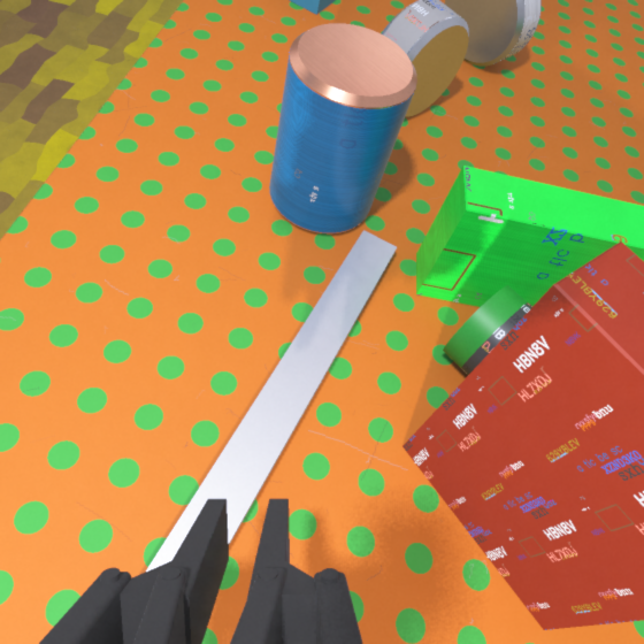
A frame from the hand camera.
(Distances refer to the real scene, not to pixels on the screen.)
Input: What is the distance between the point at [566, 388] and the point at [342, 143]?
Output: About 18.7 cm
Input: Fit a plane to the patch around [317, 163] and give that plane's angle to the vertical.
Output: About 0°
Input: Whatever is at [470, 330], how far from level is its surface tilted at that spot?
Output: About 55°
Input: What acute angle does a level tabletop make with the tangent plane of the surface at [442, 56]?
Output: About 90°
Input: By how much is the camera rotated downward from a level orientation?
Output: About 56°
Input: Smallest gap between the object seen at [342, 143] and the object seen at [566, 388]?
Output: About 14.1 cm
